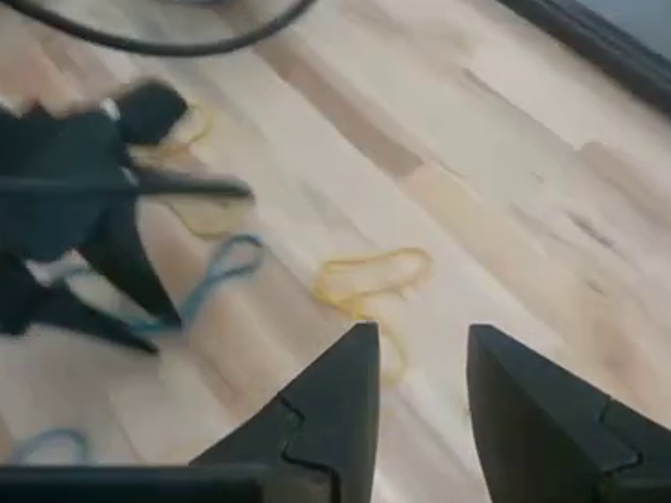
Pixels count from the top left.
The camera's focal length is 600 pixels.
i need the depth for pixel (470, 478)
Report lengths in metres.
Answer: approximately 0.301 m
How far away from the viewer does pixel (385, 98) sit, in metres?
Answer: approximately 0.460 m
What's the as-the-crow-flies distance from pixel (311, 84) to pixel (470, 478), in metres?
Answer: approximately 0.306 m
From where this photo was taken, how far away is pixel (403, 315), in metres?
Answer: approximately 0.353 m
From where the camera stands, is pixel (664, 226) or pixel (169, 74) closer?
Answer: pixel (664, 226)
